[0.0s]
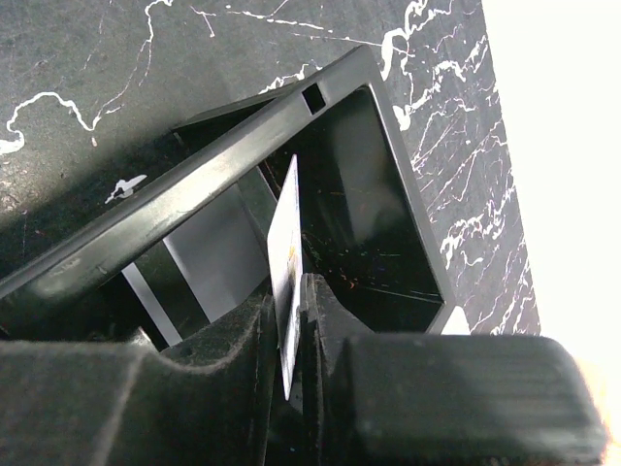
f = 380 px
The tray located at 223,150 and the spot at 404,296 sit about 12.3 centimetres from each other.
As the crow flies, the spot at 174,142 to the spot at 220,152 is 8.4 centimetres.
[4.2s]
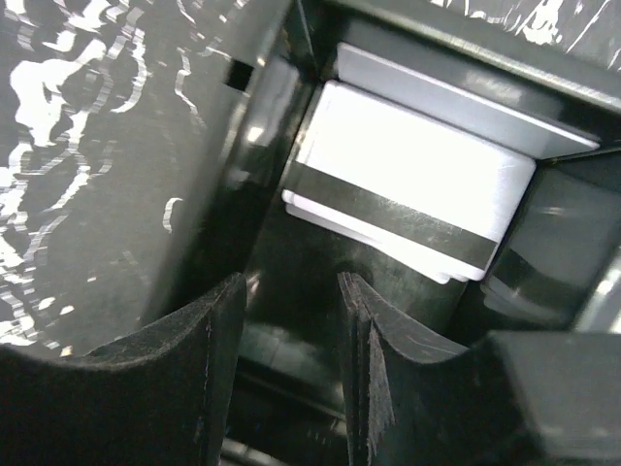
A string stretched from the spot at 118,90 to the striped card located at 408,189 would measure 14.4 centimetres.
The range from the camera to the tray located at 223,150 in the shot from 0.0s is 8.7 centimetres.
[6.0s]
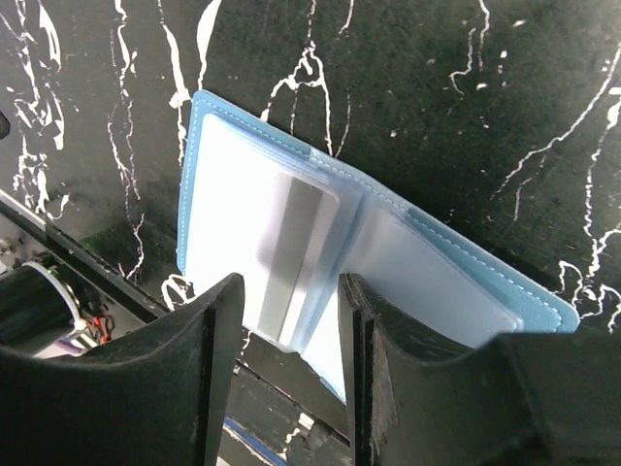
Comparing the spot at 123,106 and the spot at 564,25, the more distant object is the spot at 123,106.
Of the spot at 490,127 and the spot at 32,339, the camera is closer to the spot at 490,127.
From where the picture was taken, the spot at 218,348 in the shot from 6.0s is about 10.8 centimetres away.
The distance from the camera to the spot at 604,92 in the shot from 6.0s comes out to 9.5 centimetres.
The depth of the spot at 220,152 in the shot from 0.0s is 8.6 centimetres.
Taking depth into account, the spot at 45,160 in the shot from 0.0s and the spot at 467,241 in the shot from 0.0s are 33.3 centimetres apart.
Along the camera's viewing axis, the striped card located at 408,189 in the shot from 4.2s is 15.9 centimetres out.
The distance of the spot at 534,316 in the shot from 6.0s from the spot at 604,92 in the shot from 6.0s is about 6.8 centimetres.
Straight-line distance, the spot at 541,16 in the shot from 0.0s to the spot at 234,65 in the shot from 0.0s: 33.5 centimetres.
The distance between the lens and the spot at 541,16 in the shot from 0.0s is 35.5 centimetres.
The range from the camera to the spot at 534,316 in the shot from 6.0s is 12.4 centimetres.
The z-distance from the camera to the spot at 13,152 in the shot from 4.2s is 19.0 centimetres.
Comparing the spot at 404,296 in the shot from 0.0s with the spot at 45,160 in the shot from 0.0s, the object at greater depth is the spot at 404,296 in the shot from 0.0s.
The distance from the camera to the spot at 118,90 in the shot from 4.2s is 18.1 centimetres.
